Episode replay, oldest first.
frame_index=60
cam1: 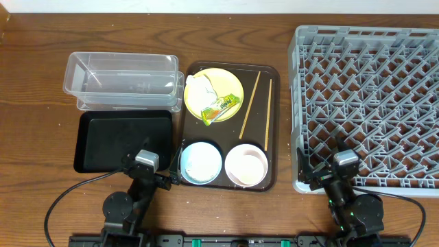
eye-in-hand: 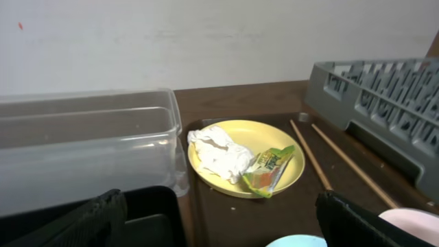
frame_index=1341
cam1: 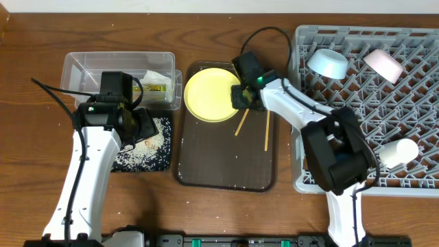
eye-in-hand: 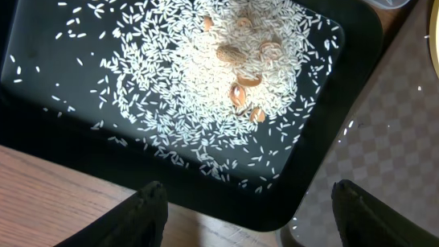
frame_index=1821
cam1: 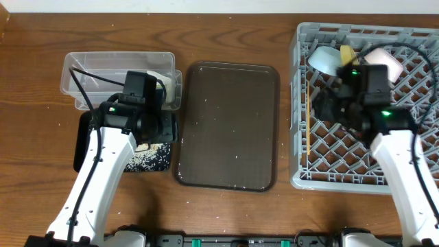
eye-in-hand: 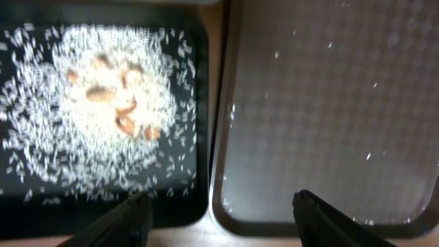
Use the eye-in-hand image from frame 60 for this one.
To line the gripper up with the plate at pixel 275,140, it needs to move 0.098 m to the right.
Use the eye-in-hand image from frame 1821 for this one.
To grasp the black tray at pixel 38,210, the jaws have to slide left.
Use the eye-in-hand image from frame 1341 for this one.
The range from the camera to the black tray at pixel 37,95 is 0.212 m.
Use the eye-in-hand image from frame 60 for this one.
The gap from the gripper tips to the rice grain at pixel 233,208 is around 0.208 m.
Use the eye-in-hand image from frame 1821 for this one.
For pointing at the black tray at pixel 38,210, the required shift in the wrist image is down.
